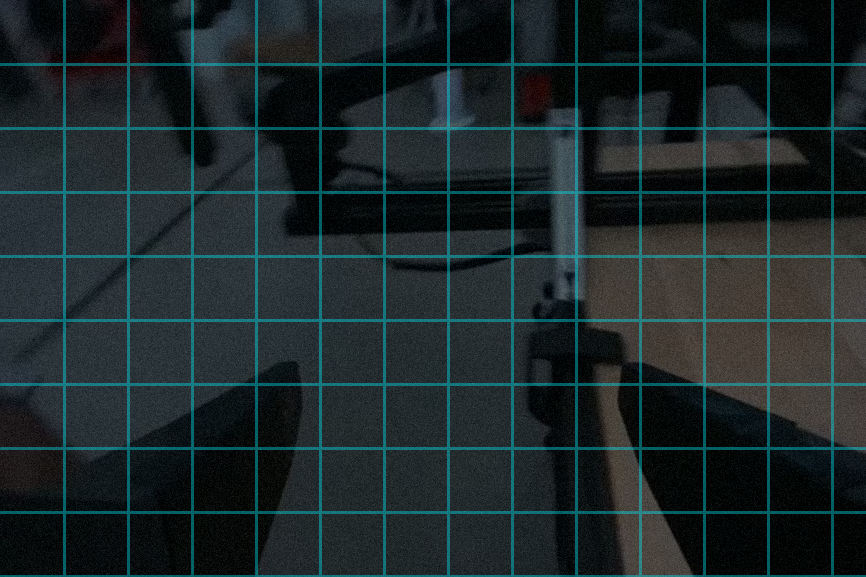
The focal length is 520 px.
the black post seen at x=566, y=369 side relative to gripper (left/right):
right
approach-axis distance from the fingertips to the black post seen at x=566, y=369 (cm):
19.2
